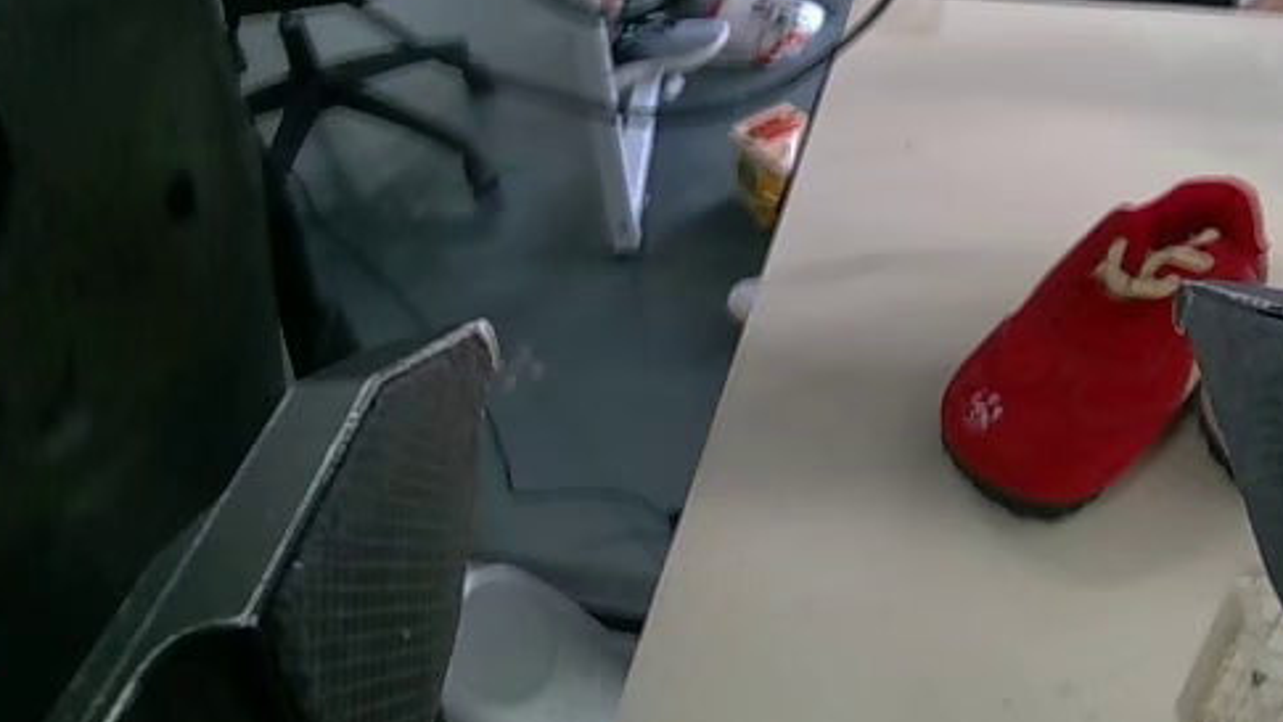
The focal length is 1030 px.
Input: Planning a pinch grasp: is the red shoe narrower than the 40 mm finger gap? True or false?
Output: false
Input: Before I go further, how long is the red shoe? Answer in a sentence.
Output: The longest measurement of the red shoe is around 150 mm.
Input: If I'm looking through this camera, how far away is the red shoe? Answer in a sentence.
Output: The camera is separated from the red shoe by 364 mm.
